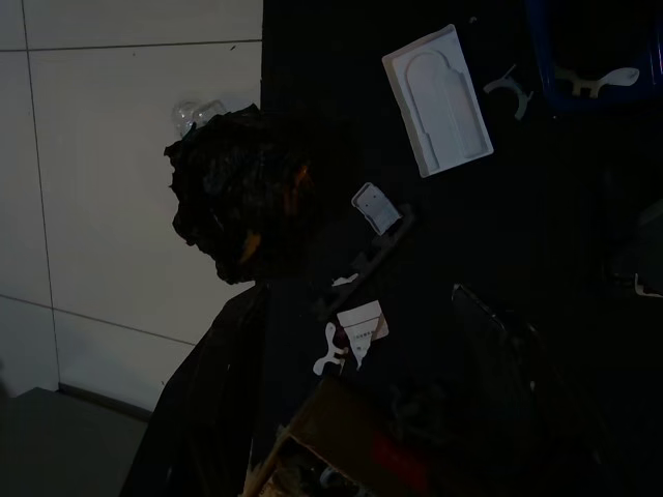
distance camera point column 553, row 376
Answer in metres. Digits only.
0.076

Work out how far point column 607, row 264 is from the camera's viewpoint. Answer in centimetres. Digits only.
56.5

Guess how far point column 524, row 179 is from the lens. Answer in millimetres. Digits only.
582

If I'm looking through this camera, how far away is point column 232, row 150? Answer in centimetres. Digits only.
67.2

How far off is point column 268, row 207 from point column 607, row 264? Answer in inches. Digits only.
19.0

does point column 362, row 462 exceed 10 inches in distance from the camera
yes

